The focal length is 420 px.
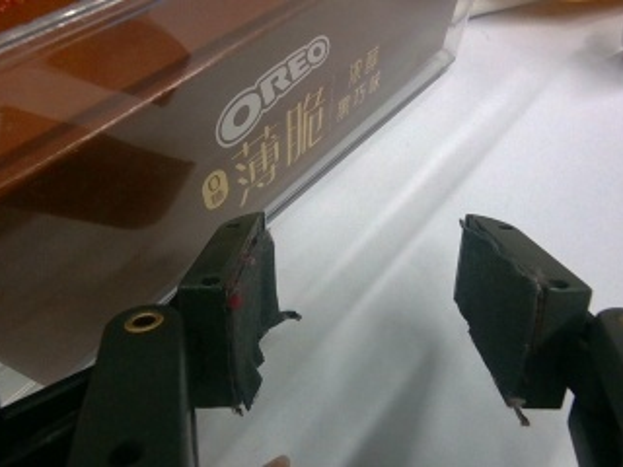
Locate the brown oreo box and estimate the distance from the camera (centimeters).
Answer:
(156, 146), 8.4 centimeters

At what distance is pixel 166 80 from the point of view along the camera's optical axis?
8.0 centimetres

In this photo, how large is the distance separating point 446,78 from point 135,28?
0.147m

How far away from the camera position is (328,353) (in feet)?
0.371

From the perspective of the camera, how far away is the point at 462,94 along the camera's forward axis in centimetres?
17.7

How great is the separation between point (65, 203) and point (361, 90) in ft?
0.318

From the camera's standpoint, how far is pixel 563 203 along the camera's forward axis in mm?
144

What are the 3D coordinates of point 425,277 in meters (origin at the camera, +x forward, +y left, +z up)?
(0.127, -0.034, -0.013)

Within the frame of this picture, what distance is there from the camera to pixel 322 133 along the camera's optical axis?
13.4cm

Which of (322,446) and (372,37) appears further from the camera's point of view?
(372,37)

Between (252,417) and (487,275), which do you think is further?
(252,417)

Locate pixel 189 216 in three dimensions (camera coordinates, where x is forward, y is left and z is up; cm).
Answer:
(10.4, 3.0, 0.4)

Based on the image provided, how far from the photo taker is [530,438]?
10.1cm

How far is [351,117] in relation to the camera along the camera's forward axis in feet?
0.474

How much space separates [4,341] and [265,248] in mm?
54

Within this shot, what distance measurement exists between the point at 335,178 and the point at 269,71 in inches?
2.25

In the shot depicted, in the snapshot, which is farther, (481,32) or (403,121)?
(481,32)

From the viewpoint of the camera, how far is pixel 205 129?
0.092 metres
